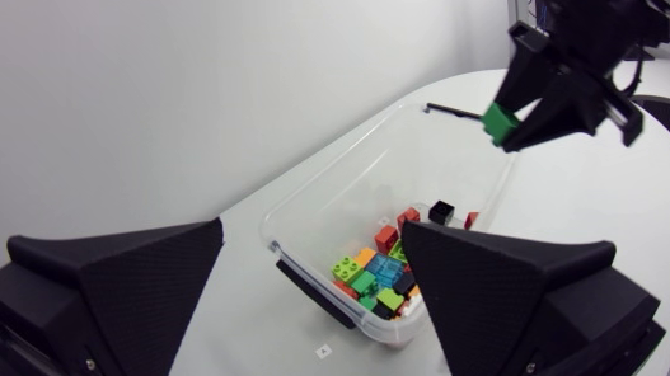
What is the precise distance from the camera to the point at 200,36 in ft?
1.356

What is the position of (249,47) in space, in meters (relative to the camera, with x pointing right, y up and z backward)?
(-0.159, 0.263, -0.480)

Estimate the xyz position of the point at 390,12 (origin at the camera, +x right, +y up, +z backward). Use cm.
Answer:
(15.6, 45.3, -64.3)

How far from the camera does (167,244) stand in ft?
0.213

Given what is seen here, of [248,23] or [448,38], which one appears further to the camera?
[448,38]

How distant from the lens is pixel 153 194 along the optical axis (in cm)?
48.8

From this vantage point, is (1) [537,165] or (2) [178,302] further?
(1) [537,165]

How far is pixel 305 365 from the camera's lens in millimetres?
326

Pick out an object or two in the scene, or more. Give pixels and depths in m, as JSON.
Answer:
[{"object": "container", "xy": [348, 174], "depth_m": 0.353}]

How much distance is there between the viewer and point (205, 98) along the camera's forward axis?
0.475 m

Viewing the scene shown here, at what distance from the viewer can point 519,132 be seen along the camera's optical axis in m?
0.176

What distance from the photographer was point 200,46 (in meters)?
0.422

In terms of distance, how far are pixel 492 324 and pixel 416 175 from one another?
1.374 ft

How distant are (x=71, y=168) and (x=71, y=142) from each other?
0.050 meters

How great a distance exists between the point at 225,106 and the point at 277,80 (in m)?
0.121

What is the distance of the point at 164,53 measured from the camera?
389 millimetres

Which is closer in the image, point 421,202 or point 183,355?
point 183,355

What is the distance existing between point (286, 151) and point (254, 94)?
0.513 ft
